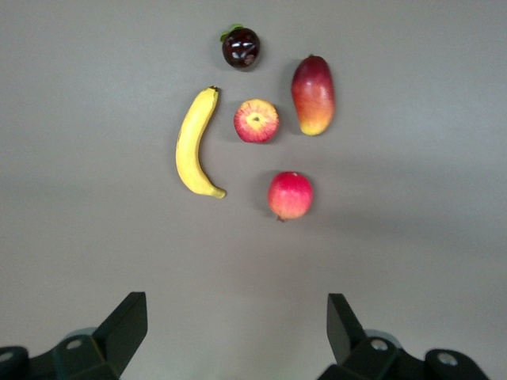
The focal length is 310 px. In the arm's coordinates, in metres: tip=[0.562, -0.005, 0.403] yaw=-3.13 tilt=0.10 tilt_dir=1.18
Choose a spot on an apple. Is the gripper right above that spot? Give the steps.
Apple: pixel (257, 119)
Going straight down, the gripper lands at: (258, 188)
Gap right in the image ≈ 0.001 m
Gap up in the image ≈ 0.119 m
Image right, in the arm's axes = (cos(yaw), sin(yaw)) = (cos(-3.13), sin(-3.13)) = (-1.000, -0.012)
Image up, in the arm's axes = (-sin(yaw), cos(yaw)) = (0.012, -1.000)
Move = gap right × image right + gap up × image up = 0.001 × (-1.000, -0.012) + 0.119 × (0.012, -1.000) = (0.000, -0.119) m
Goal = tip + move = (0.562, -0.005) + (0.000, -0.119) = (0.562, -0.124) m
Distance to move = √(0.000² + (-0.119)²) = 0.119 m
Lined up (within 0.02 m)? 0.119 ≥ 0.02, so no
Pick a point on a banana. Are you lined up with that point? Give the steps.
Banana: pixel (193, 144)
Going straight down, the gripper lands at: (258, 188)
Gap right in the image ≈ -0.108 m
Gap up in the image ≈ 0.083 m
Image right, in the arm's axes = (cos(yaw), sin(yaw)) = (cos(-3.13), sin(-3.13)) = (-1.000, -0.012)
Image up, in the arm's axes = (-sin(yaw), cos(yaw)) = (0.012, -1.000)
Move = gap right × image right + gap up × image up = -0.108 × (-1.000, -0.012) + 0.083 × (0.012, -1.000) = (0.109, -0.082) m
Goal = tip + move = (0.562, -0.005) + (0.109, -0.082) = (0.671, -0.087) m
Distance to move = √(0.109² + (-0.082)²) = 0.136 m
Lined up (within 0.02 m)? 0.136 ≥ 0.02, so no
